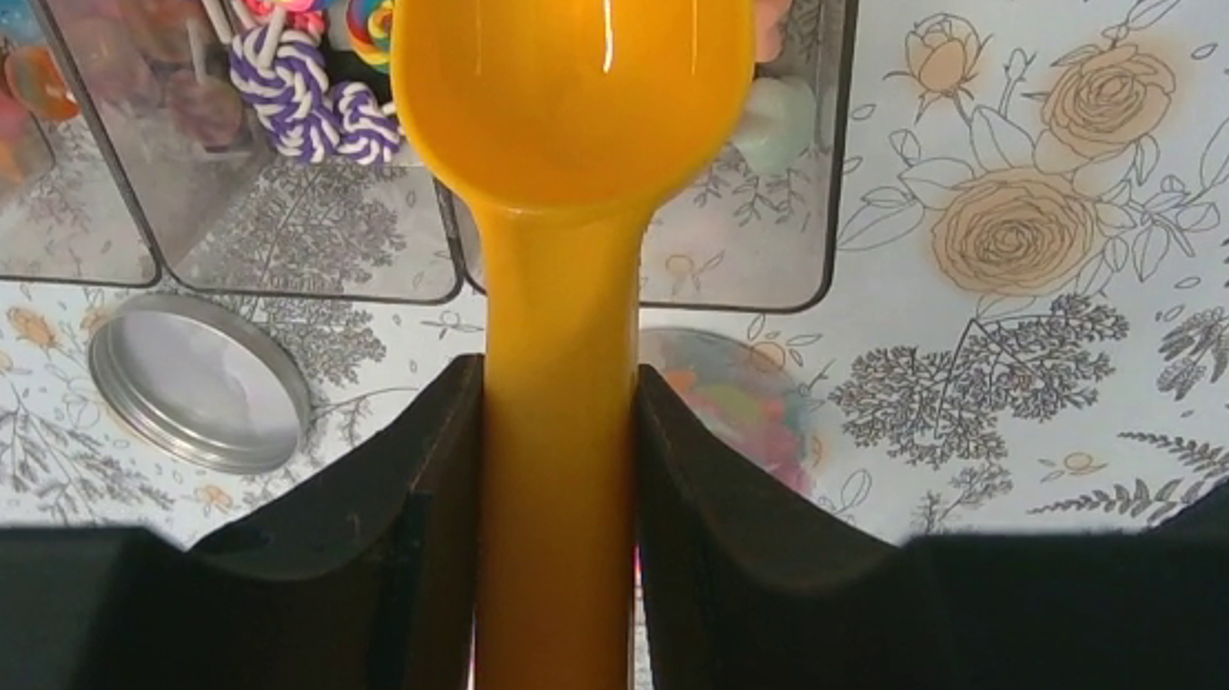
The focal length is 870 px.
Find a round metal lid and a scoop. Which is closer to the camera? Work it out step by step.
Round metal lid: pixel (191, 376), depth ≈ 33.7 cm
Scoop: pixel (571, 43), depth ≈ 12.5 cm
Depths: 12.5 < 33.7
Answer: scoop
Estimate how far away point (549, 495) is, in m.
0.120
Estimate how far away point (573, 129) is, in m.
0.123
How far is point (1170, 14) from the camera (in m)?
0.186
